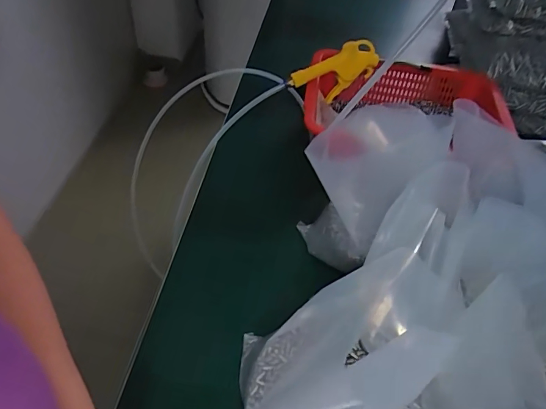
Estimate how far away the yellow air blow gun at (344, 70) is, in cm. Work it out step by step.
Edge pixels: (292, 85), (370, 41)
True size: about 14.0 cm
Size in pixels = sqrt((370 - 292)^2 + (85 - 41)^2) = 90 px
Focal length: about 440 px
Depth = focal length * true size / size in pixels = 440 * 14.0 / 90 = 68.4 cm
